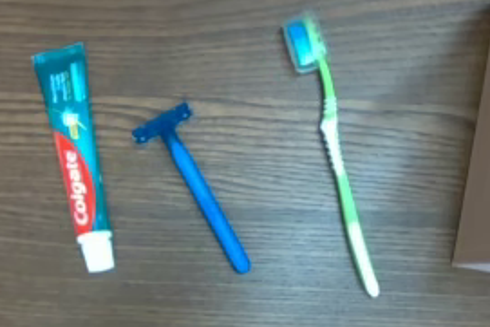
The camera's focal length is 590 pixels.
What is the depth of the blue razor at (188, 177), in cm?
37.0
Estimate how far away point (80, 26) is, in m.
0.38
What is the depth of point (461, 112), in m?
0.39
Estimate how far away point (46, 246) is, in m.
0.37
